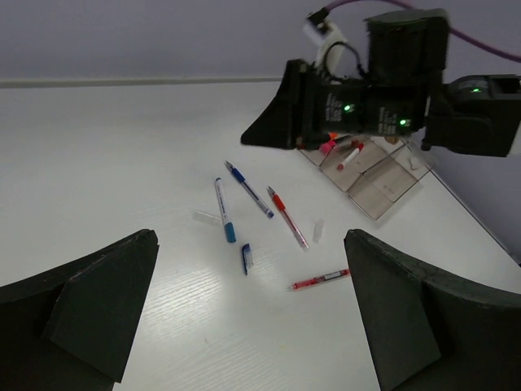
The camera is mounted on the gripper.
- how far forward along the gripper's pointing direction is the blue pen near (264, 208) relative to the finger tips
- Looks like 246 mm.
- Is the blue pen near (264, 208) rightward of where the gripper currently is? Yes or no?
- yes
